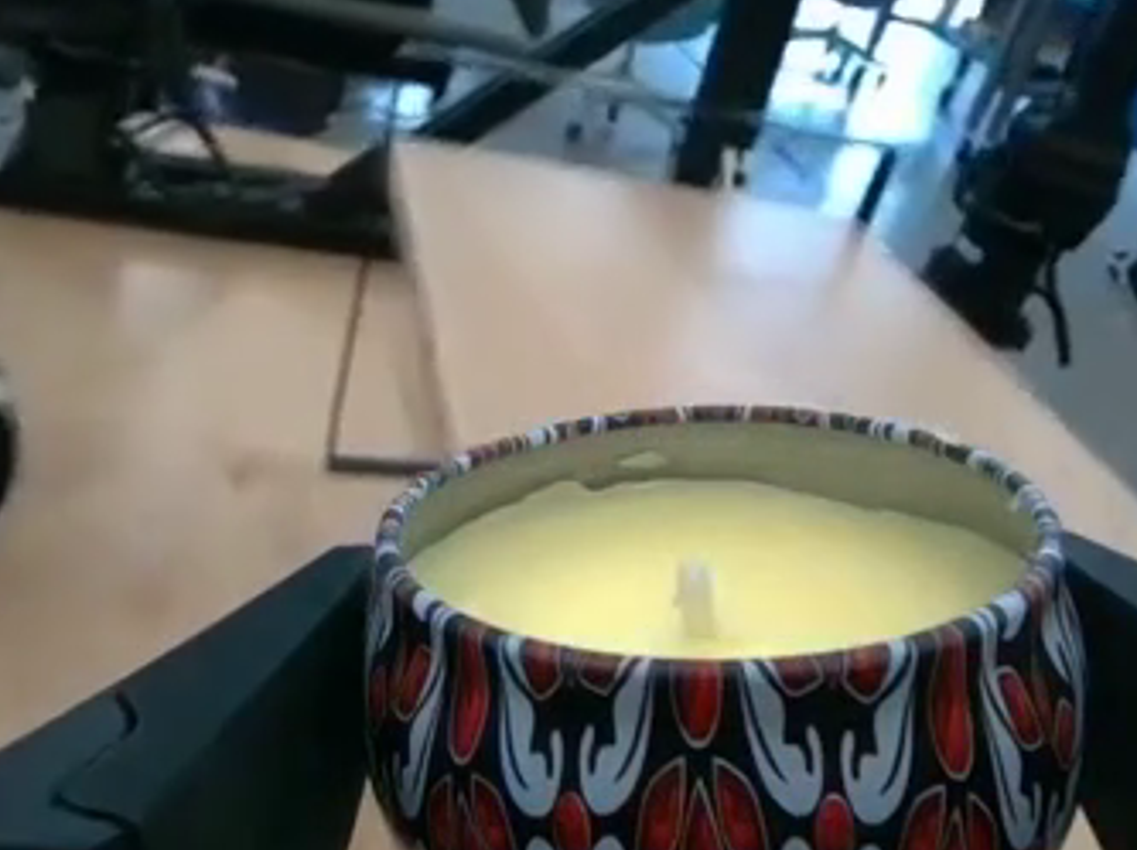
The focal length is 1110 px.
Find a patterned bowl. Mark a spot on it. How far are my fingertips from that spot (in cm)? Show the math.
Where the fingertips would meet: pixel (691, 579), depth ≈ 11.0 cm
Patterned bowl: pixel (773, 824), depth ≈ 7.1 cm
Forward = object depth - fingertip depth = 7.1 - 11.0 = -3.9 cm
Right of the fingertips ≈ 0.2 cm
Down from the fingertips ≈ 0.9 cm
Total distance = √(forward² + right² + down²) = √((-3.9)² + 0.2² + 0.9²) = 4.0 cm
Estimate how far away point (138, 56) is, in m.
0.60
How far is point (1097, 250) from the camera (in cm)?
431.3
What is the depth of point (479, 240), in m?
0.34
